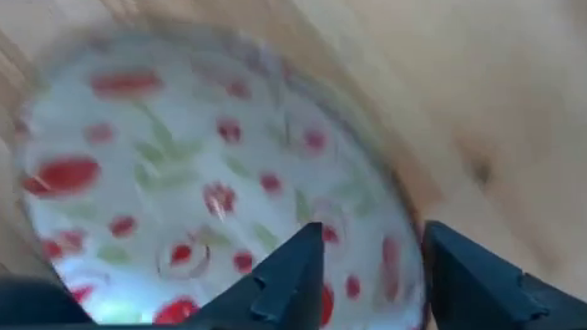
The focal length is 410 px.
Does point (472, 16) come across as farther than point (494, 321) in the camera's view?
Yes

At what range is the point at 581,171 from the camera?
11.6 centimetres

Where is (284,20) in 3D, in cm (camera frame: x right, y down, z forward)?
(-0.2, -4.7, 13.3)

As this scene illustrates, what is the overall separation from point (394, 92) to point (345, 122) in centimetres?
2.0

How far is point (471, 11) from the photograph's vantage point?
0.111m

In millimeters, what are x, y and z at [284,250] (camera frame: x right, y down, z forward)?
(-2, 18, 85)

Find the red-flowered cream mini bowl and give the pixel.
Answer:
(182, 181)

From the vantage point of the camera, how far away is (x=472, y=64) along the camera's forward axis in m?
0.116

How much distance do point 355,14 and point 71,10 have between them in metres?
0.112

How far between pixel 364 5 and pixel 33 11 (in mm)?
134

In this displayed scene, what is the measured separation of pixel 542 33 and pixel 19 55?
20.2cm

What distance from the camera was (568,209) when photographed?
0.122 m

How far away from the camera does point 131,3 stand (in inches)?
6.02

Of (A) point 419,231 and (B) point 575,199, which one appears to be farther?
(A) point 419,231

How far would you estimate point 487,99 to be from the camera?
0.389 ft

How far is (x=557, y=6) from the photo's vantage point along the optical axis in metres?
0.102

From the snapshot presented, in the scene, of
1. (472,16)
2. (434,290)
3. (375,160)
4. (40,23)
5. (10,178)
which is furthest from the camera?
(10,178)

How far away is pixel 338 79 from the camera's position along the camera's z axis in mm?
135
